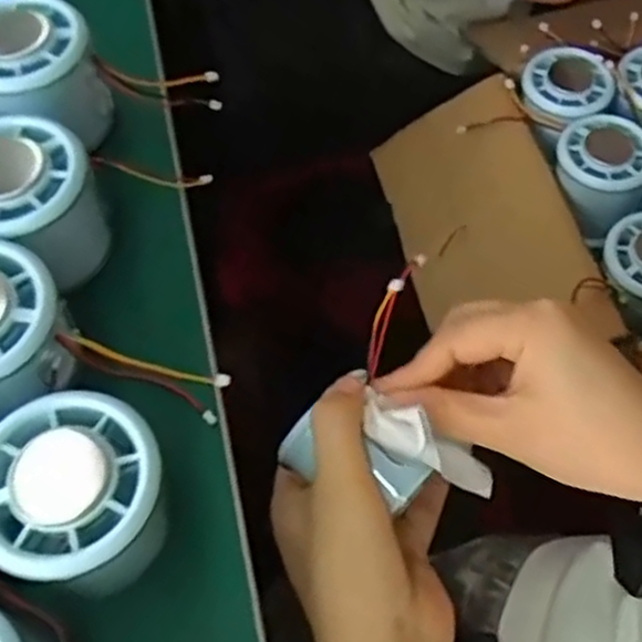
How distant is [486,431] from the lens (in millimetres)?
340

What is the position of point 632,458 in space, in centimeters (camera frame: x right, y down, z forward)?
(12.5, 5.5, 32.2)

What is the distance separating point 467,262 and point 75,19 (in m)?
0.248

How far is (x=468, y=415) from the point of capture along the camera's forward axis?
34.1cm

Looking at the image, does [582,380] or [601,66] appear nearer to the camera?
[582,380]

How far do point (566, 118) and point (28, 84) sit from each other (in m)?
0.316

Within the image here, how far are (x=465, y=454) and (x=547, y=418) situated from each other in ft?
0.145

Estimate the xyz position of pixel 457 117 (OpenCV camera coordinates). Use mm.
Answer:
(89, -132, 512)

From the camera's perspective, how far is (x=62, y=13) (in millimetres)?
355

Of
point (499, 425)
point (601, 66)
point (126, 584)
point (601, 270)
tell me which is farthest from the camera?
point (601, 66)

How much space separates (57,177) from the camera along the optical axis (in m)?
0.320

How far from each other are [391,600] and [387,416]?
2.81 inches

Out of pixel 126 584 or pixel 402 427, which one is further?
pixel 402 427

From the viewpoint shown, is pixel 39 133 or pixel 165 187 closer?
pixel 39 133

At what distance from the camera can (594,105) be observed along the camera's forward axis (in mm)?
489

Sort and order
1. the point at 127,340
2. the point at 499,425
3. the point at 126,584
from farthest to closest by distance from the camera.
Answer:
the point at 127,340 > the point at 499,425 > the point at 126,584

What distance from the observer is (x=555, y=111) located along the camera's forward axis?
0.492 meters

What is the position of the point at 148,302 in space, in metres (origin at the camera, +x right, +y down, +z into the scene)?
(-0.080, -0.009, 0.381)

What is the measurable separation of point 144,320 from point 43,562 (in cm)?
14.6

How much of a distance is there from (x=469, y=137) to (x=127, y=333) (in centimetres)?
25.5

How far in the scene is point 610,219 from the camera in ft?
1.576

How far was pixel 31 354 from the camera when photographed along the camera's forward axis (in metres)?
0.292

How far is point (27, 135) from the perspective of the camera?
1.081 feet
